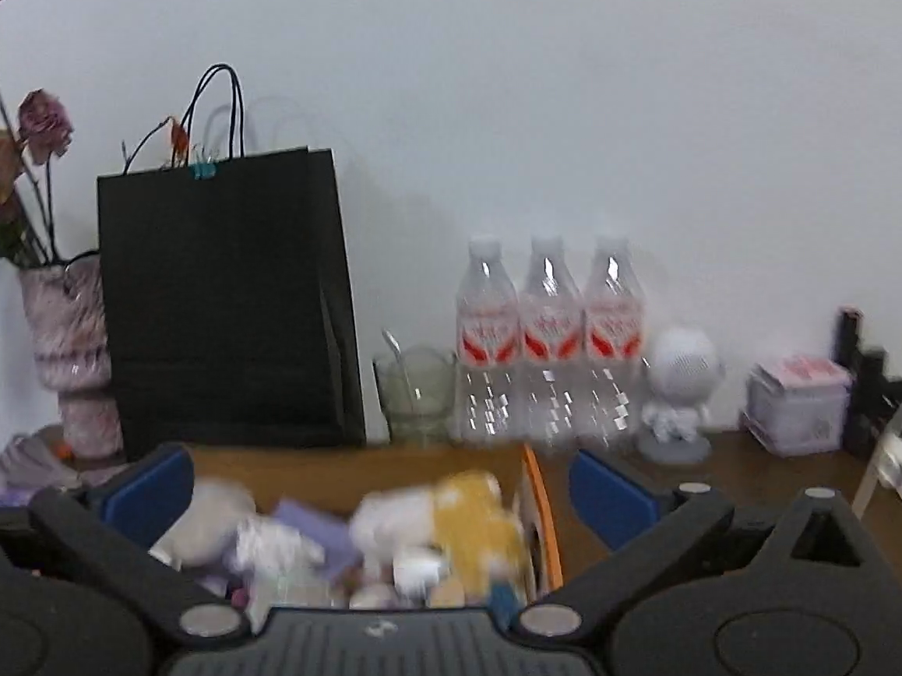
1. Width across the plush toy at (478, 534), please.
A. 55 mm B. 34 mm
A
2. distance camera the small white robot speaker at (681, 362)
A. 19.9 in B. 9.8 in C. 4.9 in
A
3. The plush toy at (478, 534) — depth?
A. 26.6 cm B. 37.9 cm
B
